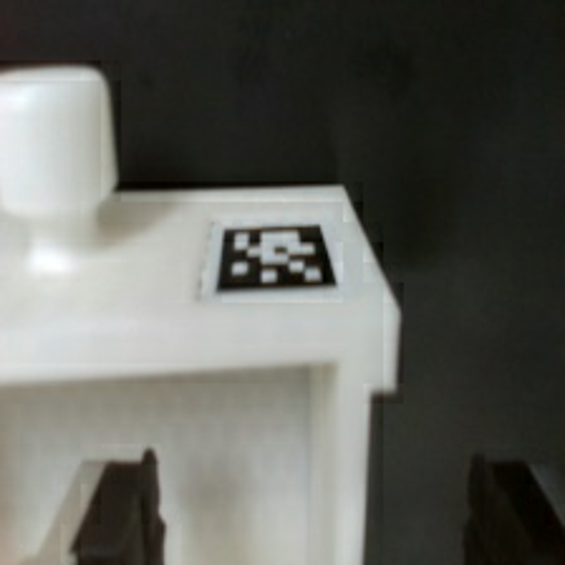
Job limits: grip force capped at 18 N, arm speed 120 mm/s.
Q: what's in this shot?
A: A wrist or gripper camera view of a white box-like piece with a black-and-white square marker and a rounded white knob-like object on top, against a dark background, with two dark gripper fingers at the bottom.
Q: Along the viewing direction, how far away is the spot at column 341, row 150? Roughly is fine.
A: 10 cm
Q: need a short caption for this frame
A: Gripper over white unit with fiducial marker
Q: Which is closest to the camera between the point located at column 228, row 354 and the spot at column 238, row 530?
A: the point located at column 228, row 354
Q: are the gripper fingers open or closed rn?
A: They're open, with a wide gap between them.
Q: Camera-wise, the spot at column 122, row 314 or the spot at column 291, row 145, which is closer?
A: the spot at column 122, row 314
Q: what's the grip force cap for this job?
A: The grip force is capped at 18 N.
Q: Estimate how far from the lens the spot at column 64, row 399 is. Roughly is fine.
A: 11 cm
